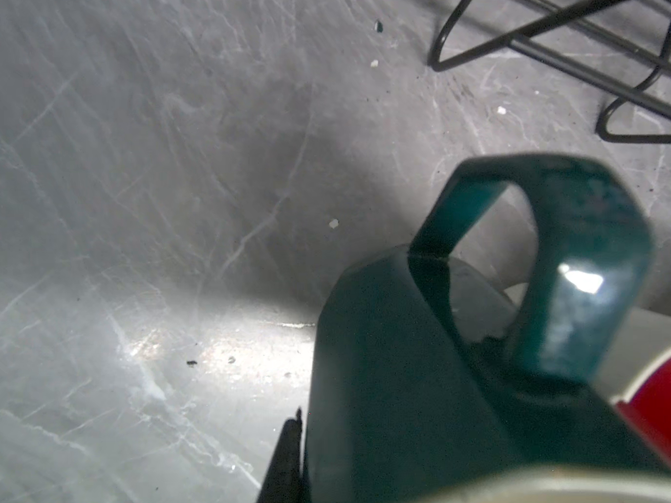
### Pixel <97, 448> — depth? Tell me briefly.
About 15 cm from the camera.

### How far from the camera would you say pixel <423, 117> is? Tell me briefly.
Depth: 17 cm.

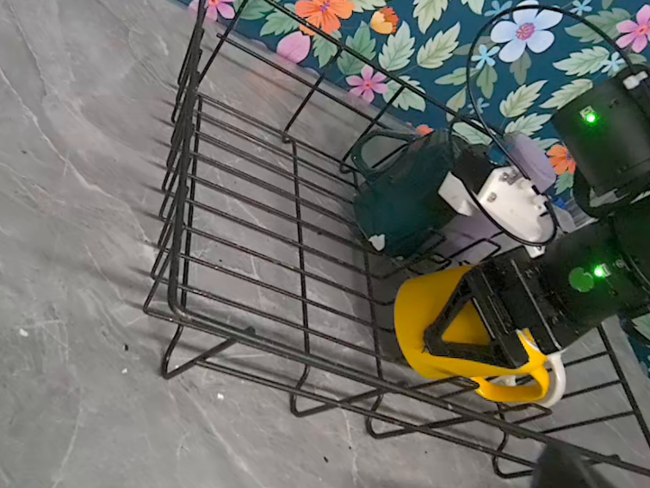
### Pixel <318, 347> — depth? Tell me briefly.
About 51 cm from the camera.

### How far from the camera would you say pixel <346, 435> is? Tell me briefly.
Depth: 49 cm.

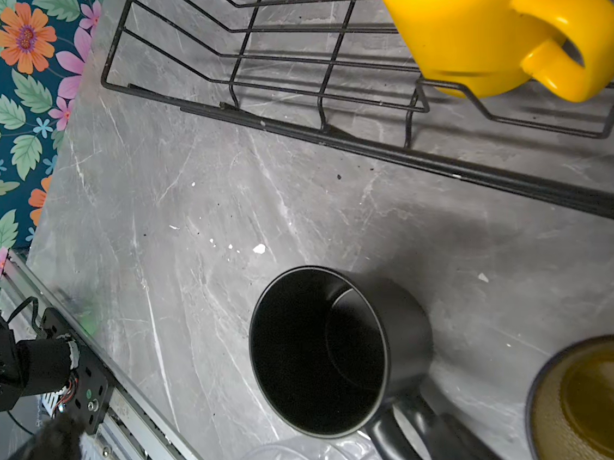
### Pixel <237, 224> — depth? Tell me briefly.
About 36 cm from the camera.

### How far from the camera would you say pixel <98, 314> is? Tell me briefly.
Depth: 45 cm.

